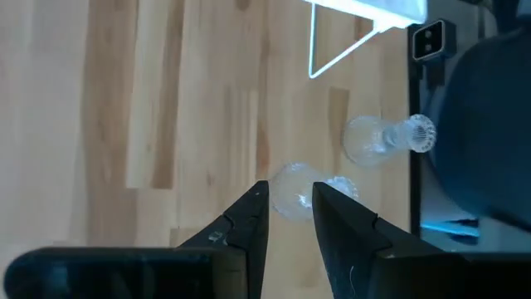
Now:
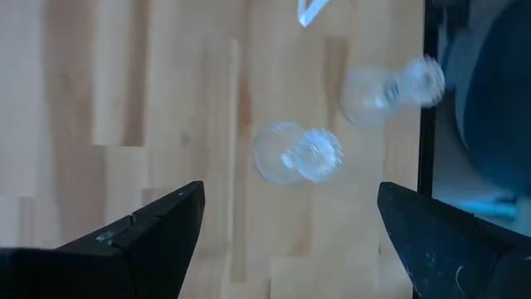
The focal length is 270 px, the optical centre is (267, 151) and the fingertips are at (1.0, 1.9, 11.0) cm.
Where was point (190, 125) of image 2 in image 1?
[214, 167]
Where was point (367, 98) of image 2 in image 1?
[367, 142]
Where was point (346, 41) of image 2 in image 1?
[347, 91]
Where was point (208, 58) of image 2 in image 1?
[231, 106]
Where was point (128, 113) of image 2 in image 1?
[159, 157]
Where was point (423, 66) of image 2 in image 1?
[418, 121]
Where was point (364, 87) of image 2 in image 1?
[365, 132]
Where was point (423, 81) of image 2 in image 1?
[417, 132]
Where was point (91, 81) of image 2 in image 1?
[126, 129]
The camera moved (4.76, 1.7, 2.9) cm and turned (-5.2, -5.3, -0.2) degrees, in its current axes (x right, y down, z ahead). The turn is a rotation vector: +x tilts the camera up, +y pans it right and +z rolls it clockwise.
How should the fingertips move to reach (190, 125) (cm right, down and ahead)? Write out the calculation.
Same point in image 1: (214, 167)
Lens distortion: small
Corrected for the turn = (214, 167) rotated by (5.2, 5.3, 0.2) degrees = (240, 142)
Parallax in x = 240 - 190 = 50 px
Pixels from centre = 240 - 267 = -27 px
Depth = (focal length × move right - pixels from centre × move ahead) / parallax = (270 × 4.76 - (-27) × 2.9) / 50 = (1285.2 - (-78.3)) / 50 = 1363.5 / 50 = 27.3 cm
Right of the camera = (x - centre x) × depth / focal length = (190 - 267) × 27.3 / 270 = -7.8 cm
Down from the camera = (y - centre y) × depth / focal length = (125 - 151) × 27.3 / 270 = -2.6 cm
Offset = (right, down, depth) - fingertips = (-7.8, -2.6, 27.3) - (1.0, 1.9, 11.0) = (-8.8, -4.5, 16.3) cm
Between the fingers? no
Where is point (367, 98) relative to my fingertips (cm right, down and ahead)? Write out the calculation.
Same point in image 1: (367, 142)
Lens distortion: small
Corrected for the turn = (367, 142) rotated by (5.2, 5.3, 0.2) degrees = (397, 117)
Parallax in x = 397 - 367 = 30 px
Pixels from centre = 397 - 267 = 130 px
Depth = (focal length × move right - pixels from centre × move ahead) / parallax = (270 × 4.76 - 130 × 2.9) / 30 = (1285.2 - 377) / 30 = 908.2 / 30 = 30.3 cm
Right of the camera = (x - centre x) × depth / focal length = (367 - 267) × 30.3 / 270 = 11.2 cm
Down from the camera = (y - centre y) × depth / focal length = (98 - 151) × 30.3 / 270 = -5.9 cm
Offset = (right, down, depth) - fingertips = (11.2, -5.9, 30.3) - (1.0, 1.9, 11.0) = (10.2, -7.8, 19.3) cm
Between the fingers? no
